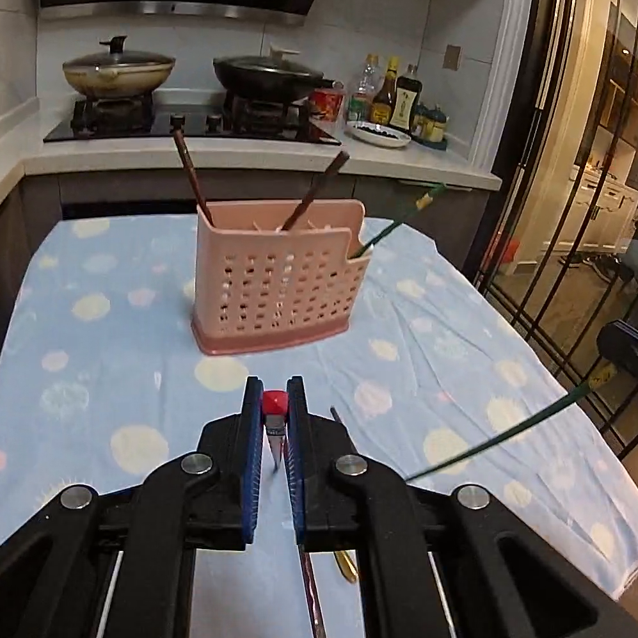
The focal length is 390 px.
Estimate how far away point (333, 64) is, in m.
1.316
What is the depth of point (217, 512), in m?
0.067
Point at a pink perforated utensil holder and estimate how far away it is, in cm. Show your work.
Location: (279, 286)
Edge pixels: (279, 348), (285, 199)
Size in pixels = √((285 − 279)² + (348 − 199)²) = 149 px
Real size ≈ 16.2 cm
Depth = focal length × real size / size in pixels = 390 × 16.2 / 149 = 42.4 cm
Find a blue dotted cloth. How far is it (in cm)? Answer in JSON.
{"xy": [95, 369], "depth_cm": 36.2}
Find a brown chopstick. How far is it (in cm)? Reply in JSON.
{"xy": [314, 612], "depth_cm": 20.6}
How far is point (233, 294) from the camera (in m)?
0.375
